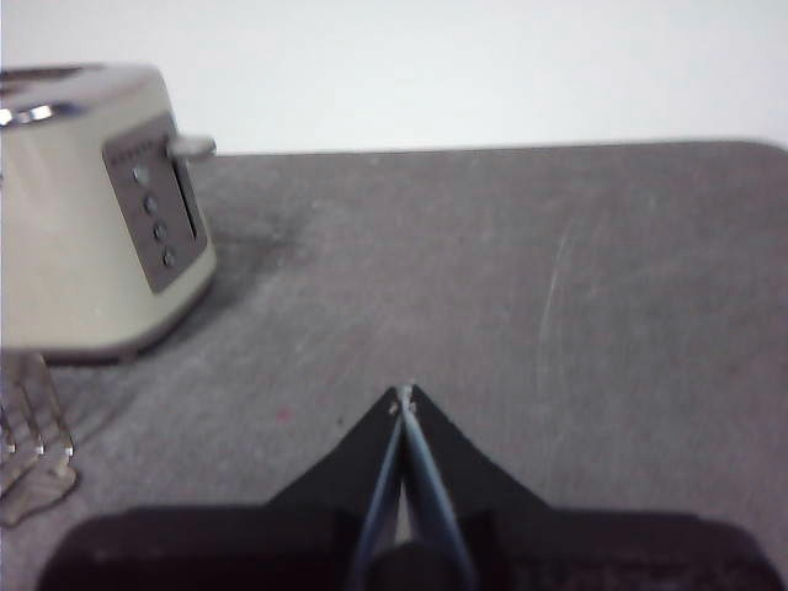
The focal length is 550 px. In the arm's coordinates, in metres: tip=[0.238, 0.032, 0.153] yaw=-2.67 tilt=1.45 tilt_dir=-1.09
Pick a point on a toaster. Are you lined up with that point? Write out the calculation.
Toaster: at (92, 203)
Going straight down, the gripper lands: below the picture
Offset right in the picture ≈ -0.189 m
Offset up in the picture ≈ 0.224 m
Picture right, in the arm's axes = (cos(yaw), sin(yaw)) = (cos(-2.67), sin(-2.67)) = (-0.891, -0.454)
Picture up, in the arm's axes = (-sin(yaw), cos(yaw)) = (0.454, -0.891)
Move = offset right × picture right + offset up × picture up = -0.189 × (-0.891, -0.454) + 0.224 × (0.454, -0.891) = (0.270, -0.114) m
Goal = tip + move = (0.238, 0.032) + (0.270, -0.114) = (0.508, -0.082) m
Distance to move = √(0.270² + (-0.114)²) = 0.293 m
Lined up (within 0.02 m)? 0.293 ≥ 0.02, so no
